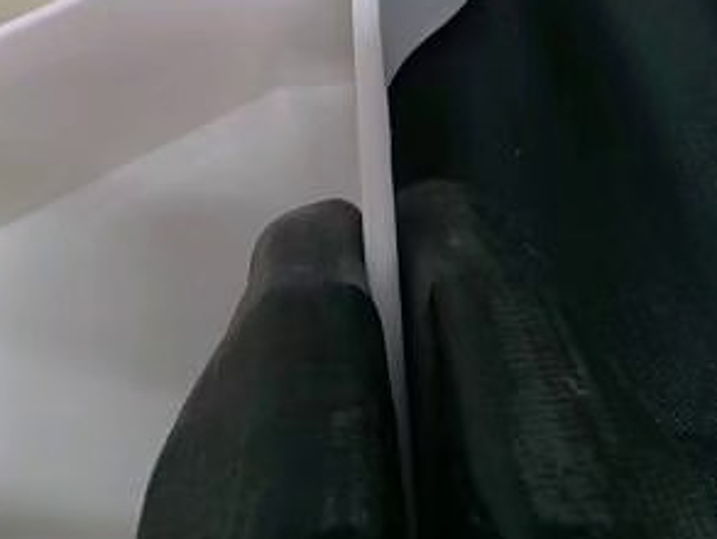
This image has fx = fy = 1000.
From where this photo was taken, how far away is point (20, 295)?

14.2 cm

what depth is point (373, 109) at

9.4 cm

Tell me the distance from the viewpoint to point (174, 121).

13.9 cm

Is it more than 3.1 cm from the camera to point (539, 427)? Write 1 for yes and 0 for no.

1

